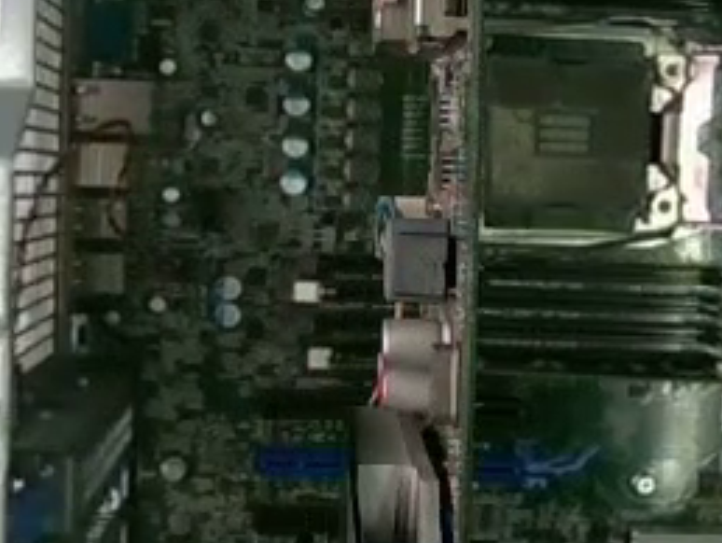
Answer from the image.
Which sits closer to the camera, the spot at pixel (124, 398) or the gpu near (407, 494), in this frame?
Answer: The gpu near (407, 494).
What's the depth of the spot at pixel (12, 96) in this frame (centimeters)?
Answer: 23.5 cm.
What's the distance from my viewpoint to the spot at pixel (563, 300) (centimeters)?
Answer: 38.3 cm.
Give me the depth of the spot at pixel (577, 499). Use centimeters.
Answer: 39.0 cm.
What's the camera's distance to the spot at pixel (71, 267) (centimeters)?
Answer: 35.1 cm.
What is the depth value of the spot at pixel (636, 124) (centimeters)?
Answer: 37.8 cm.
